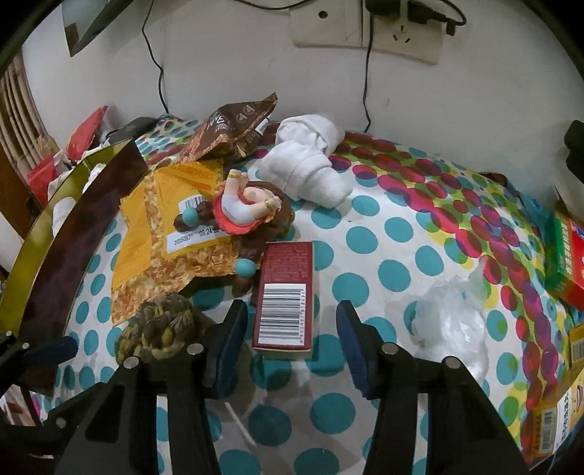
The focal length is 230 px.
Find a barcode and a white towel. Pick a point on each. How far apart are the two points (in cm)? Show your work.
Barcode: at (283, 314), depth ≈ 10.5 cm
White towel: at (313, 129), depth ≈ 18.8 cm
Difference in the image plane ≈ 14.4 cm
Depth difference = 18.8 - 10.5 = 8.3 cm
Straight-line distance = sqrt(difference in the image plane^2 + depth difference^2) = sqrt(14.4^2 + 8.3^2) = 16.6 cm
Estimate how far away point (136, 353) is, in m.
0.077
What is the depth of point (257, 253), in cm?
12.4
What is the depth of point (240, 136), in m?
0.220
